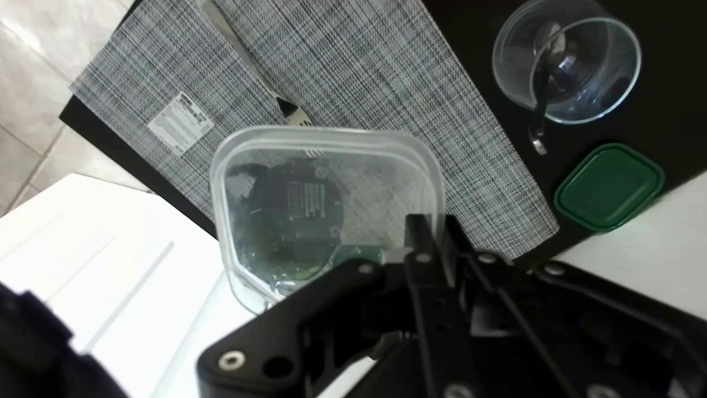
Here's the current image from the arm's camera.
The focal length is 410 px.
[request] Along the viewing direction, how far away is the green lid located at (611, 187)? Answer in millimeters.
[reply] Roughly 425 millimeters.
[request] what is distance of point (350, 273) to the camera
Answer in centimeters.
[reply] I'd estimate 11.7 centimeters.
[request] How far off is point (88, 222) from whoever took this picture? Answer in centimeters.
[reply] It's roughly 114.7 centimeters from the lens.
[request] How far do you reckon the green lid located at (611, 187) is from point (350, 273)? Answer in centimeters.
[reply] I'd say 41.1 centimeters.
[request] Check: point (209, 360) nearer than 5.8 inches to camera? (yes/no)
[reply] Yes.
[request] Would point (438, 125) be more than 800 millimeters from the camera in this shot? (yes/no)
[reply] No.
